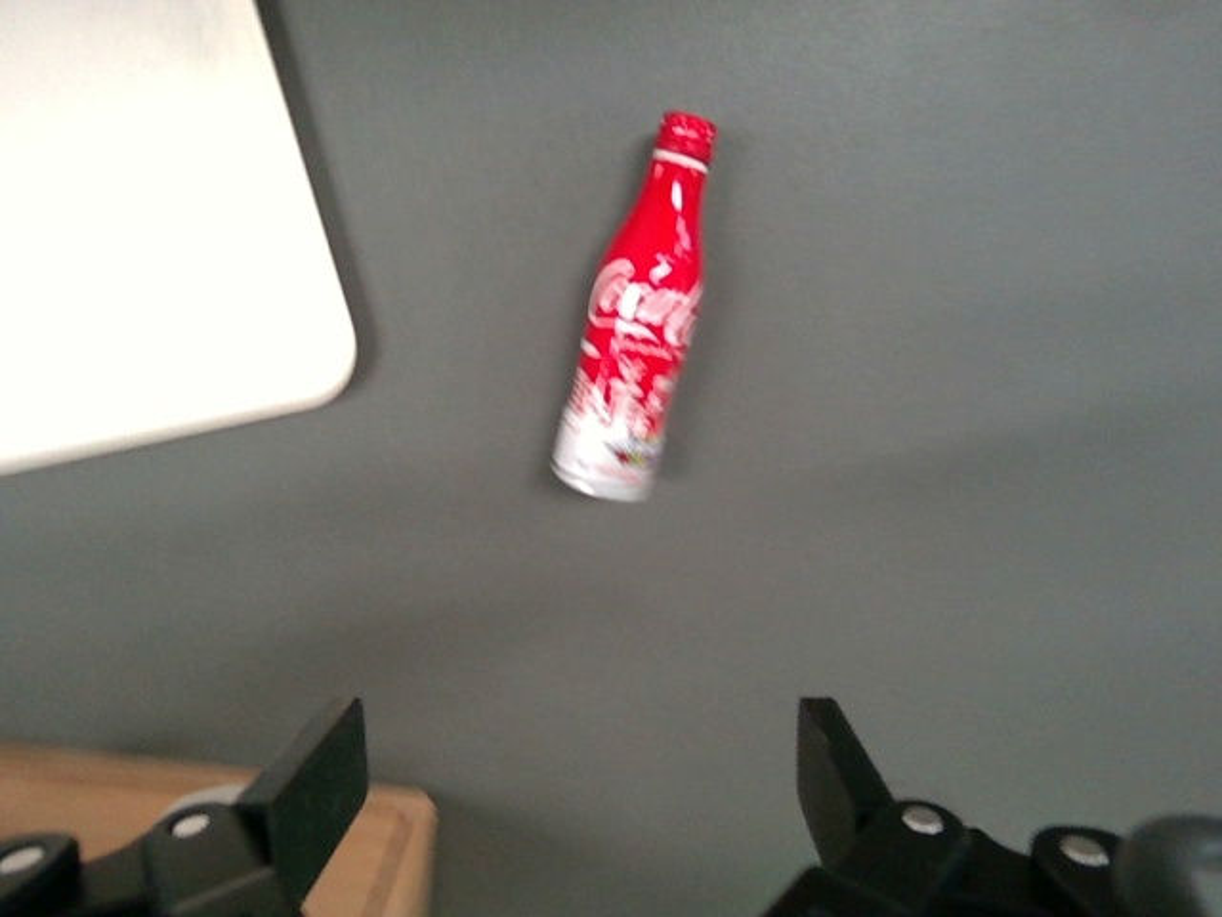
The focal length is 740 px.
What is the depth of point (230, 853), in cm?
9.0
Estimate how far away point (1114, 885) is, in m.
0.084
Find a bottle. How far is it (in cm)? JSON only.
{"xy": [642, 310], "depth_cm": 34.9}
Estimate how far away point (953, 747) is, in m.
0.484
